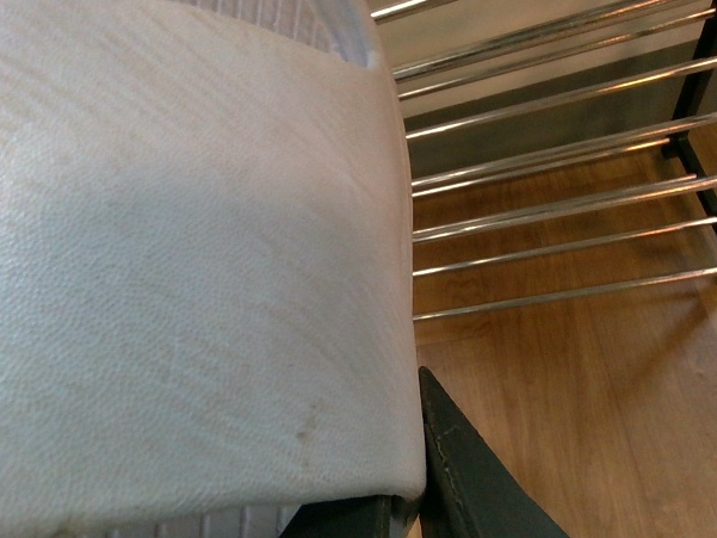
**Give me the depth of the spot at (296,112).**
Roughly 7 centimeters

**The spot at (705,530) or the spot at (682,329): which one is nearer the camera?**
The spot at (705,530)

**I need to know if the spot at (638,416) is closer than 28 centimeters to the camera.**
No

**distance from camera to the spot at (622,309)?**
Roughly 50 centimeters

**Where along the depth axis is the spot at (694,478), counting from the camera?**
Roughly 42 centimeters

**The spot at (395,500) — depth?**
Roughly 7 centimeters

